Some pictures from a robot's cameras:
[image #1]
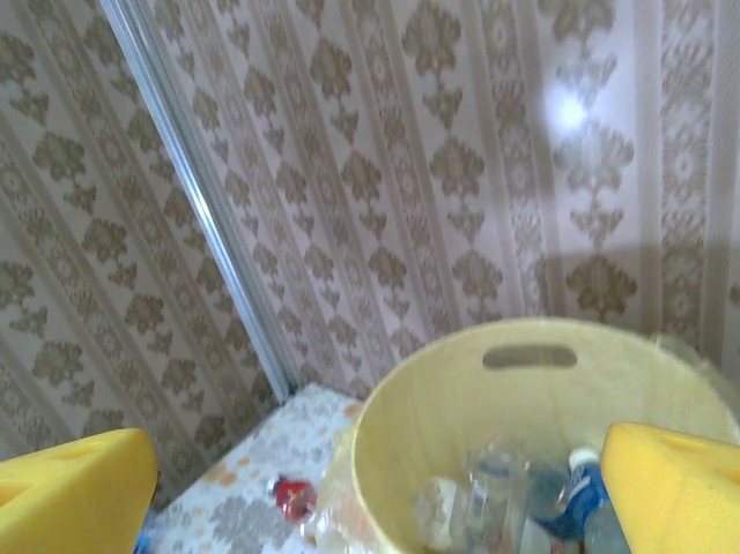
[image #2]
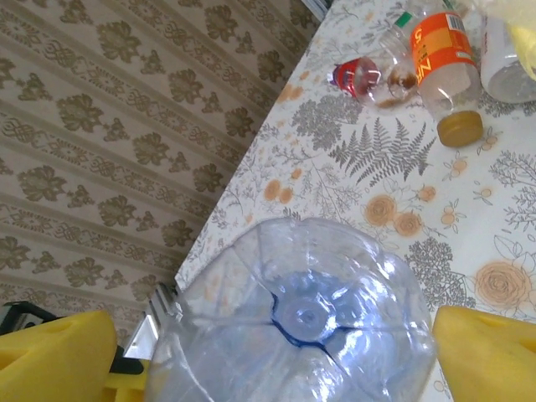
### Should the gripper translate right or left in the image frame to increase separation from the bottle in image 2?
Left

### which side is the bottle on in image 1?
Right

